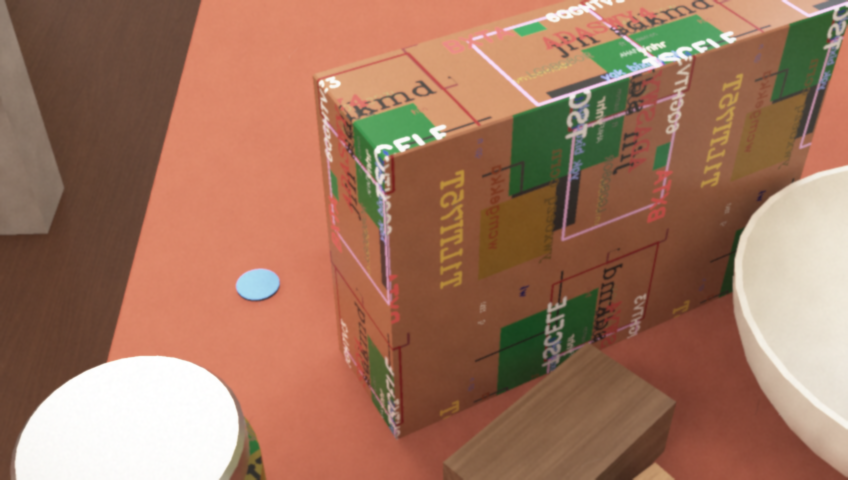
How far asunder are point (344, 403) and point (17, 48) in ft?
5.17

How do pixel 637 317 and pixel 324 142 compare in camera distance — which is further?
pixel 637 317

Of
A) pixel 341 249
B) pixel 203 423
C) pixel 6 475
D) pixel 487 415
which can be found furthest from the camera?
pixel 6 475

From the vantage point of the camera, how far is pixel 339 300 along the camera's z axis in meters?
0.47

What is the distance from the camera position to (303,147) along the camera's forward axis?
0.62 meters

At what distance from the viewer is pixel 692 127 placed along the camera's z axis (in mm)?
426

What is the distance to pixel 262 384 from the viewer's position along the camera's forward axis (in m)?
0.48

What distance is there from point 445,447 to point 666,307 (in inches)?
5.28

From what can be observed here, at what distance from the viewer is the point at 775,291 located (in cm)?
48.7

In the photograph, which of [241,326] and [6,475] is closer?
[241,326]

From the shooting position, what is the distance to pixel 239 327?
1.681ft

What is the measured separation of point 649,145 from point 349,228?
0.421 feet

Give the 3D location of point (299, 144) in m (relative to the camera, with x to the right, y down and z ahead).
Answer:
(-0.077, -0.059, 0.626)

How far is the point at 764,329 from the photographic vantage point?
0.47 m

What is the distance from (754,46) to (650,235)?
95mm

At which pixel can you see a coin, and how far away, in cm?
(258, 285), 53.2 cm

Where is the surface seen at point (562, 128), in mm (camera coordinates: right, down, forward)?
(53, -43, 387)

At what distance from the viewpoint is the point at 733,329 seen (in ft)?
1.67
